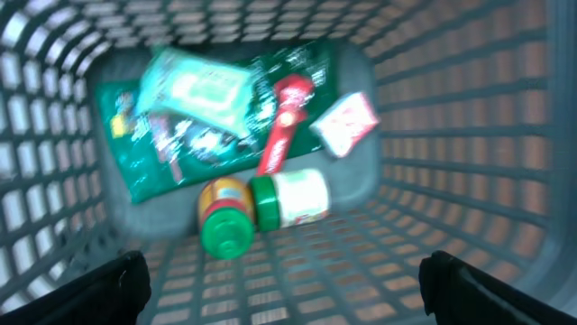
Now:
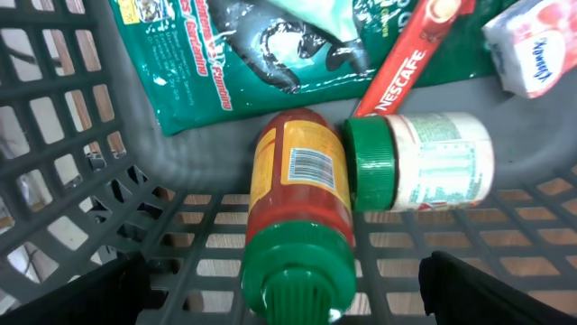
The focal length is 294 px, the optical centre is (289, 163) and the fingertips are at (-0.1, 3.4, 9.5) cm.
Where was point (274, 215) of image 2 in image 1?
[213, 208]
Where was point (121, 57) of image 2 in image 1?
[106, 156]
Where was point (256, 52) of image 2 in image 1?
[195, 146]
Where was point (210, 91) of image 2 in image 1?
[167, 171]
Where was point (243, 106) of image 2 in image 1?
[188, 178]
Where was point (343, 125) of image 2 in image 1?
[248, 182]
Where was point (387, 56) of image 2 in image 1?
[266, 143]
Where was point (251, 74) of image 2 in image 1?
[193, 158]
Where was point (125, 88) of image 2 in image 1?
[107, 175]
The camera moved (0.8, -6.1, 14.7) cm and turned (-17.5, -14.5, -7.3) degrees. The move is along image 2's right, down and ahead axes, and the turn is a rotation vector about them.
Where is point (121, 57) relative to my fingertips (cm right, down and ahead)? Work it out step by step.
In image 1: (106, 156)
Lens distortion: small
With the camera's turn undone = (106, 156) rotated by (17.5, 14.5, 7.3) degrees = (197, 51)
Parallax in x = 197 - 121 = 76 px
Pixels from centre = 197 - 289 = -92 px
Depth = (focal length · move right - pixels from centre · move ahead) / parallax = (294 · 0.8 - (-92) · 14.7) / 76 = (235.2 - (-1352.4)) / 76 = 1587.6 / 76 = 20.9 cm
Right of the camera ≈ -12.2 cm
Down from the camera ≈ -7.6 cm
From the fingertips = (right, down, depth) - fingertips = (-12.2, -7.6, 20.9) - (-0.1, 3.4, 9.5) = (-12.1, -11.0, 11.4) cm
If I closed now, would that point be between the fingertips? no
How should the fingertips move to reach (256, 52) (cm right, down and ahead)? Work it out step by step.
In image 1: (195, 146)
Lens distortion: small, but the shift is too small to rely on once the turn is undone
Depth ≈ 19.6 cm
Right of the camera = (x - centre x) · depth / focal length = (256 - 289) · 19.6 / 294 = -2.2 cm
Down from the camera = (y - centre y) · depth / focal length = (52 - 163) · 19.6 / 294 = -7.4 cm
From the fingertips = (right, down, depth) - fingertips = (-2.2, -7.4, 19.6) - (-0.1, 3.4, 9.5) = (-2.1, -10.8, 10.1) cm
If I closed now, would that point be between the fingertips? no
